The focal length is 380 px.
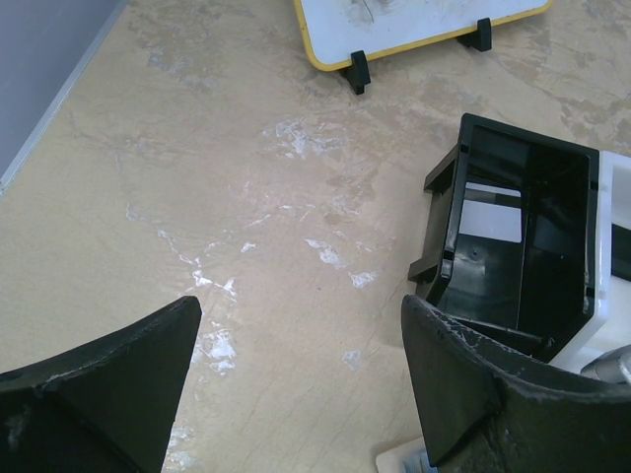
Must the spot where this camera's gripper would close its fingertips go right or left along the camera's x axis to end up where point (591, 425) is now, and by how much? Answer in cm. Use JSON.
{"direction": "right", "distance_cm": 4.3}

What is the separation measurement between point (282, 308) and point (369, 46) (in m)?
0.264

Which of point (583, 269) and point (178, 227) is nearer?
point (583, 269)

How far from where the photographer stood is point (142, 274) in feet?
1.079

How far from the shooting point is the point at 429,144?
39.0cm

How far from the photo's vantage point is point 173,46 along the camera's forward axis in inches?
15.34

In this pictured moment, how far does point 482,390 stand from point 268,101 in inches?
14.24

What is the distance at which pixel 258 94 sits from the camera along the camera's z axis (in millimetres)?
385

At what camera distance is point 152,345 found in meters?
0.103

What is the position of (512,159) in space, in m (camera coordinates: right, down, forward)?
(0.173, -0.073, 0.345)

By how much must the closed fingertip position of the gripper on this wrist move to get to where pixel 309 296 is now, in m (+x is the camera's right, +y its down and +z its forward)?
(-0.002, 0.025, 0.191)

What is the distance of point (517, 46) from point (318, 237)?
0.326 m

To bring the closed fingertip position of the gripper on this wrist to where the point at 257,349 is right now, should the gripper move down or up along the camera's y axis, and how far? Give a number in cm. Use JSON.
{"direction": "down", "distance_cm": 6.7}

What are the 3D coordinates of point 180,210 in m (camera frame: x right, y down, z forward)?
(-0.126, -0.027, 0.347)

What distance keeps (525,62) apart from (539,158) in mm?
166

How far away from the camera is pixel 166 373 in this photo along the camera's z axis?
0.112m

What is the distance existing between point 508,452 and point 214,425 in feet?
0.946

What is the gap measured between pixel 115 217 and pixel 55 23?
0.659ft

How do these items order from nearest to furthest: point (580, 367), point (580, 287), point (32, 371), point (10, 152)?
point (32, 371) → point (580, 287) → point (580, 367) → point (10, 152)

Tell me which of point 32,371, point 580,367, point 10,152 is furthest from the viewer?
point 10,152

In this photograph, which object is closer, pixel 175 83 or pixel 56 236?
pixel 56 236

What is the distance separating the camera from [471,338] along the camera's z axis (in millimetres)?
98

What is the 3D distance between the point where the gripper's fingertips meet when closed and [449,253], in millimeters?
166

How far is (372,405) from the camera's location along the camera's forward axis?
0.321 meters

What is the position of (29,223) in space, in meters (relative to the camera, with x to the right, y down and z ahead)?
(-0.253, -0.015, 0.330)

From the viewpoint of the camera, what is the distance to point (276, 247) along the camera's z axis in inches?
13.66
